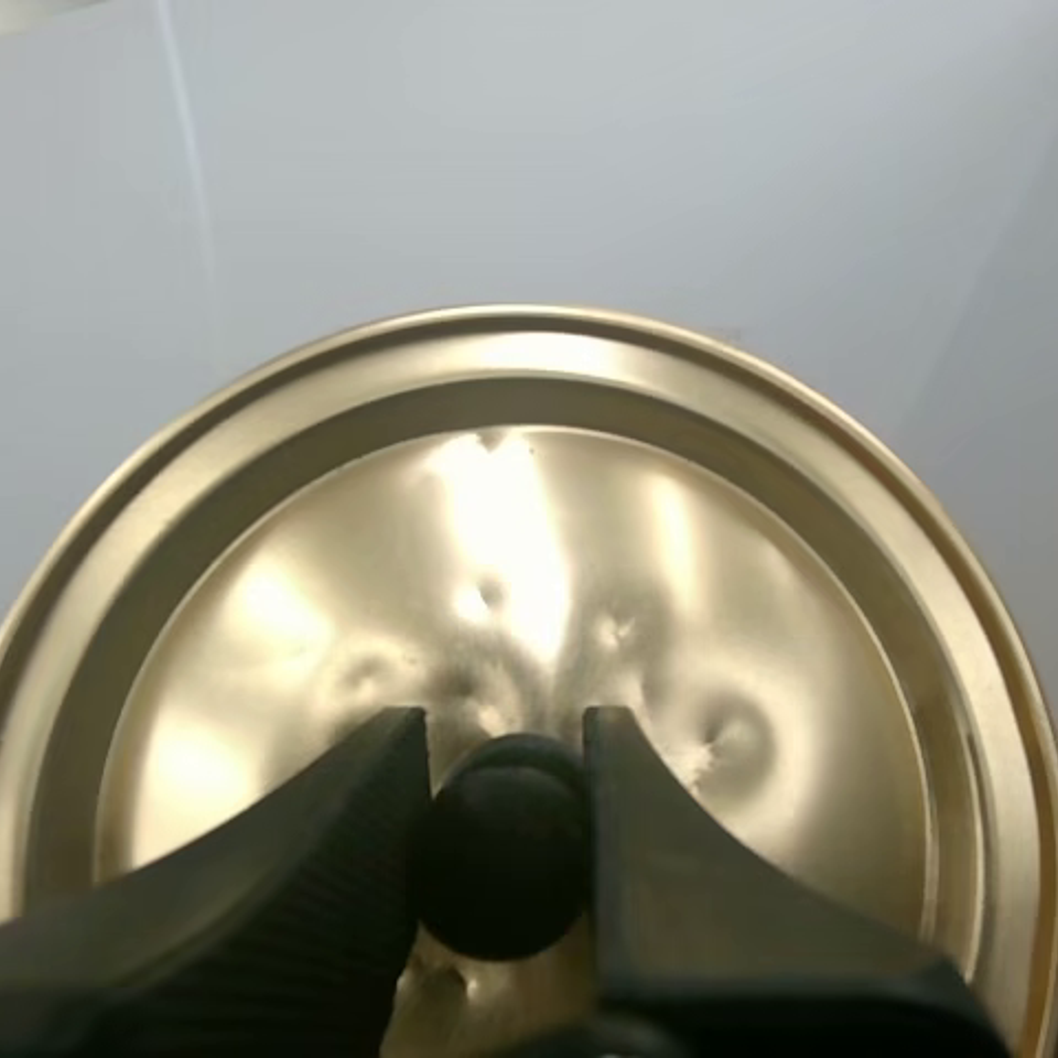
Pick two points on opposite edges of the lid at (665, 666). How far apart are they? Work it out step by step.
True size ~ 16.2 cm
Opposite edges: (22, 597), (1043, 707)
Apparent size = sqrt((1043 - 22)**2 + (707 - 597)**2) = 1027 px
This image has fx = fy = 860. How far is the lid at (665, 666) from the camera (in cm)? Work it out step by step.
Distance from the camera = focal length * true size / apparent size = 860 * 16.2 / 1027 = 13.6 cm
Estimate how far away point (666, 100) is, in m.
0.51
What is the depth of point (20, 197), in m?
0.41
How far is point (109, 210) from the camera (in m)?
0.42
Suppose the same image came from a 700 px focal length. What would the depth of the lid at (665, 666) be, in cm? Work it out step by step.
Distance from the camera = focal length * true size / apparent size = 700 * 16.2 / 1027 = 11.0 cm
